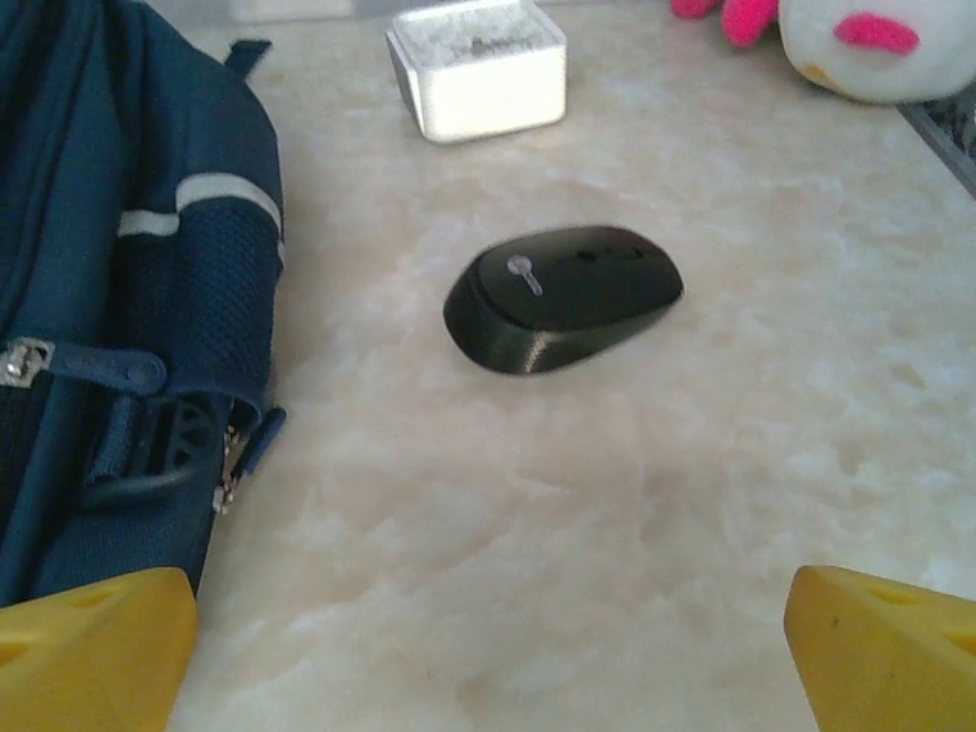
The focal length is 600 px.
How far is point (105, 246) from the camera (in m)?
0.201
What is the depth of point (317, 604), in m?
0.186
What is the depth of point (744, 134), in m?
0.329
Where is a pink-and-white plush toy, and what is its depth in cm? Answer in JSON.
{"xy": [870, 38], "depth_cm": 28.8}
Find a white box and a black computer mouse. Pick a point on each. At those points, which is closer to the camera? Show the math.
White box: at (476, 69), depth ≈ 31.1 cm
Black computer mouse: at (561, 295), depth ≈ 22.3 cm
Depths: 22.3 < 31.1
Closer: black computer mouse
